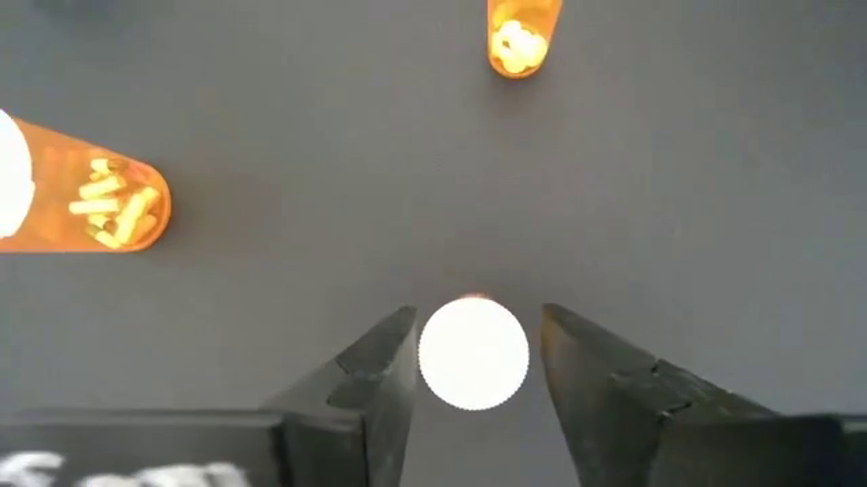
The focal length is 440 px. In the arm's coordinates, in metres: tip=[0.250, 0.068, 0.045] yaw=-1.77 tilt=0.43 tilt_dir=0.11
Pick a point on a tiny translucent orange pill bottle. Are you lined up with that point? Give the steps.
Tiny translucent orange pill bottle: at (473, 353)
Spot straight below the gripper: (478, 318)
Gap right in the image ~ -0.001 m
Gap up in the image ~ -0.009 m
Image right, in the arm's axes = (cos(yaw), sin(yaw)) = (cos(-1.77), sin(-1.77)) = (-0.198, -0.980)
Image up, in the arm's axes = (-sin(yaw), cos(yaw)) = (0.980, -0.198)
Move = gap right * image right + gap up * image up = -0.001 * (-0.198, -0.980) + (-0.009) * (0.980, -0.198) = (-0.009, 0.003) m
New position = tip + move = (0.250, 0.068) + (-0.009, 0.003) = (0.241, 0.071) m
Length of the move = sqrt((-0.009)**2 + 0.003**2) = 0.009 m
Lined up (within 0.02 m)? 0.009 < 0.02, so yes
